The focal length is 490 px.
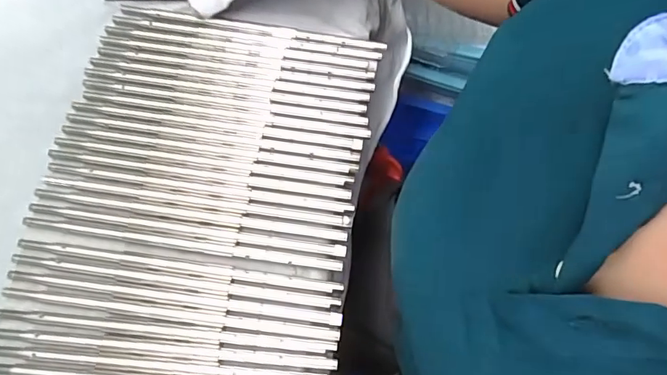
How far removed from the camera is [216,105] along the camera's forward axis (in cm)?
36.8

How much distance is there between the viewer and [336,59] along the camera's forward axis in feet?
1.27

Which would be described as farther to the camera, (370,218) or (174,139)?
(370,218)

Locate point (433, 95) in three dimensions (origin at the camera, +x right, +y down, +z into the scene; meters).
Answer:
(0.183, -0.167, 0.907)

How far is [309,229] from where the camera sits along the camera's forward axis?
0.34m

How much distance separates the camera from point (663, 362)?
15.8cm

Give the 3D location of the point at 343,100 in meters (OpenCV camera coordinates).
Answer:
(0.008, -0.066, 0.375)

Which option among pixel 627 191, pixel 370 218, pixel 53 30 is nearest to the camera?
pixel 627 191

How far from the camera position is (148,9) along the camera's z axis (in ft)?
1.30

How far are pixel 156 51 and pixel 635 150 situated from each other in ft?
1.11

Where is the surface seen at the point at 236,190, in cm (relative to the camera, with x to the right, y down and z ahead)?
(-6.7, 0.2, 34.2)

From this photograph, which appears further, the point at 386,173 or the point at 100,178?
the point at 386,173

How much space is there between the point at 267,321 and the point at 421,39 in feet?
1.73

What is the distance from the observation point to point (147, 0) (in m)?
0.40

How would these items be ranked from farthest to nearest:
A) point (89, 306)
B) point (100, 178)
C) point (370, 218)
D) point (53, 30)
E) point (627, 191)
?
point (370, 218) > point (53, 30) > point (100, 178) > point (89, 306) > point (627, 191)

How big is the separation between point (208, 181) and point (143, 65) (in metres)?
0.11

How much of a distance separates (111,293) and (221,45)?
200mm

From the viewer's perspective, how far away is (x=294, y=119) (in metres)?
0.37

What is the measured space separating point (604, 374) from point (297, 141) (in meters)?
0.24

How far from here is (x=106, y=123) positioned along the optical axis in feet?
1.18

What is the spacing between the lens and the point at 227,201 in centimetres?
34.0

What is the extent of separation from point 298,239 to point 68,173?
6.56 inches

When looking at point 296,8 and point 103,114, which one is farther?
point 296,8
